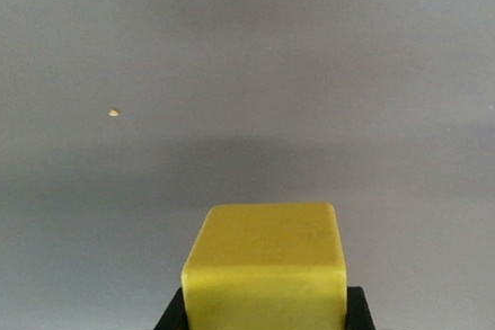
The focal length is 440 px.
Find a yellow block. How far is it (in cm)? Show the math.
Location: (265, 269)
Endpoints: (185, 303), (346, 299)
Size in pixels = √((346 - 185)² + (303 - 299)²) = 161 px
True size ≈ 4.6 cm
Distance from the camera = focal length · true size / size in pixels = 440 · 4.6 / 161 = 12.6 cm
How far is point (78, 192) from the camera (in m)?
0.315
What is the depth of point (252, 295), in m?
0.123
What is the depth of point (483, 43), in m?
0.239
